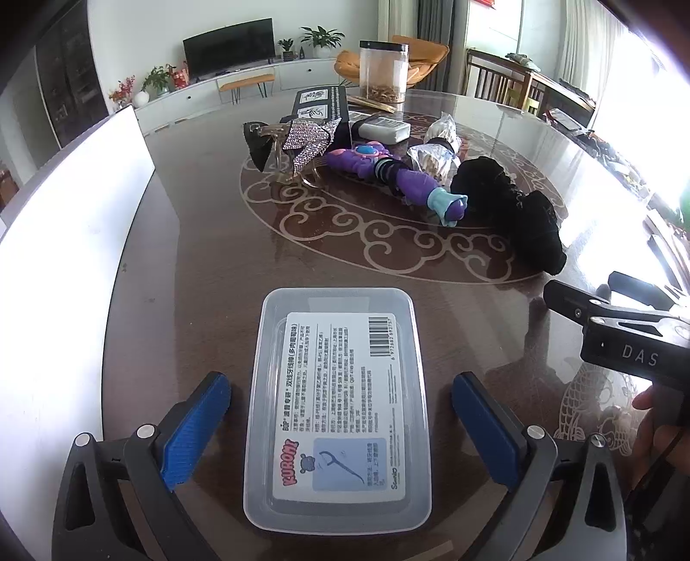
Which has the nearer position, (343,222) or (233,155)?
(343,222)

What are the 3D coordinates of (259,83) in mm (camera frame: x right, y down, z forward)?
(-686, -1883, 1672)

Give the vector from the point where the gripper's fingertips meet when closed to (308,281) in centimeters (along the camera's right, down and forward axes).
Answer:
(-1.6, -4.4, 1.3)

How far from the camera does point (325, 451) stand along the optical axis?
6.8 centimetres

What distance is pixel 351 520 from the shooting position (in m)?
0.057

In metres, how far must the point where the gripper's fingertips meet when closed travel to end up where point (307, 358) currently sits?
0.049

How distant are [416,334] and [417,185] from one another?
11.0cm

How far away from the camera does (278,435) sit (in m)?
0.071

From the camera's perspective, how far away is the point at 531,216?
5.19 inches

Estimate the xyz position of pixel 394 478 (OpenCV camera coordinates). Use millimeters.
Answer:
(16, 52, 63)

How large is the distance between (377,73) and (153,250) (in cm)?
42.2

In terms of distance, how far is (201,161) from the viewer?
0.243 meters

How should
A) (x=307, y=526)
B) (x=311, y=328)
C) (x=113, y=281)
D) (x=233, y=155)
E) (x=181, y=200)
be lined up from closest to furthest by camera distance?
(x=307, y=526), (x=311, y=328), (x=113, y=281), (x=181, y=200), (x=233, y=155)

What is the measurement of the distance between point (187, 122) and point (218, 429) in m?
0.534

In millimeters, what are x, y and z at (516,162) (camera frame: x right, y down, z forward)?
(227, -173, 247)

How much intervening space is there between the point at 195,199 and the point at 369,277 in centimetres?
16.9

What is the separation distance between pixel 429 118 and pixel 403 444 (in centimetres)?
41.6

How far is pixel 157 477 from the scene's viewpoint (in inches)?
1.75

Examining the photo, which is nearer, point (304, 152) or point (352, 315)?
point (352, 315)

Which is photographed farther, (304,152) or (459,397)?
(304,152)

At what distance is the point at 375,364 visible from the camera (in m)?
0.084

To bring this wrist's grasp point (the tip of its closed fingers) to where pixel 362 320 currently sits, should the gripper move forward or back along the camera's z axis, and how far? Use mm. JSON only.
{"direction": "back", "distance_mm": 38}

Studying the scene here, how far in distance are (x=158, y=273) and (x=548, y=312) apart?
0.847 ft

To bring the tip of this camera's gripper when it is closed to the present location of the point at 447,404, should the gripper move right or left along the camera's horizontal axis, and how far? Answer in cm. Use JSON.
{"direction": "right", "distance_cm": 4.9}

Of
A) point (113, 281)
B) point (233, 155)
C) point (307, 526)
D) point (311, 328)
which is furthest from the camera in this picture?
point (233, 155)

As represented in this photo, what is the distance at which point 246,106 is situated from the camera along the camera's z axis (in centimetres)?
37.7

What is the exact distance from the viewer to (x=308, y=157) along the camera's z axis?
0.155m
